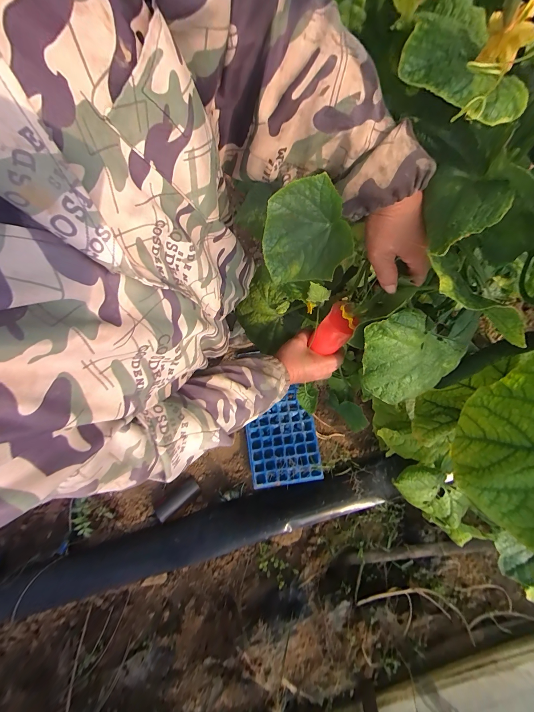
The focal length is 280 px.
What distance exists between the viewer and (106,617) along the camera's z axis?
104.4 centimetres

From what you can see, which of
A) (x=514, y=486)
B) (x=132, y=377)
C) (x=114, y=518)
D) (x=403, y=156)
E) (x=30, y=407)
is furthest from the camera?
(x=114, y=518)

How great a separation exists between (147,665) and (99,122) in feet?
4.928

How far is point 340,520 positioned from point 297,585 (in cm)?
27.2

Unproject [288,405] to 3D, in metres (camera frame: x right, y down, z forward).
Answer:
(0.089, 0.209, 1.171)

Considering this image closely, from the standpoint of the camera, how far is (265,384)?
42.2 cm

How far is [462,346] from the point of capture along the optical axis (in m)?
0.408

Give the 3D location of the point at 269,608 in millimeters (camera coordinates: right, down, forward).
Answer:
(10, 880, 975)

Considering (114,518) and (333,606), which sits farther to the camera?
(114,518)

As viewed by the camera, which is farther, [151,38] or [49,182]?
[151,38]

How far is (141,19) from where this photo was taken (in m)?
0.170

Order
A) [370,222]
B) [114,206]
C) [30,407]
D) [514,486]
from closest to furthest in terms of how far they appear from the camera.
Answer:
[30,407] < [114,206] < [370,222] < [514,486]

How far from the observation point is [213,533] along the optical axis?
1.057 metres

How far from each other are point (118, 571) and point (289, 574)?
1.985 feet

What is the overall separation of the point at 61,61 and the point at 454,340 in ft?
1.530

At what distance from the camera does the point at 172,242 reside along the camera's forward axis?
23.6 centimetres

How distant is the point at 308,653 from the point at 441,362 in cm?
109.2

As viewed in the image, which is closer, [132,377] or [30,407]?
[30,407]

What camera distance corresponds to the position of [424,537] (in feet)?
3.297

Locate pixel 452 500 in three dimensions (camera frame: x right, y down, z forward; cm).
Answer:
(47.5, 37.0, 71.8)

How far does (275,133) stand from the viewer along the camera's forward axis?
0.849 ft

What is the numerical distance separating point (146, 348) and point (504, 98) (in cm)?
34.0

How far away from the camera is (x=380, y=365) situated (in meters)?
0.396
